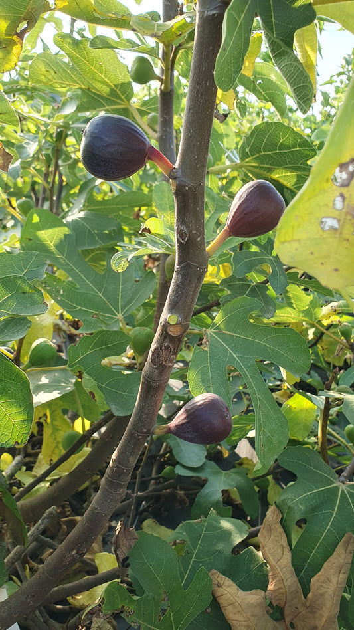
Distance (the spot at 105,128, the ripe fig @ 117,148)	2.1 centimeters
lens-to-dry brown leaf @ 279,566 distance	66.5 centimeters
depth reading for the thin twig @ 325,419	78.8 centimeters
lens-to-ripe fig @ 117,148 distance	49.2 centimeters
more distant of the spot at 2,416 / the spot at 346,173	the spot at 2,416
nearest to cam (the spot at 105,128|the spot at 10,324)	the spot at 105,128
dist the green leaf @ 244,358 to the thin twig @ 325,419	16.5 centimeters
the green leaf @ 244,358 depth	68.1 centimeters
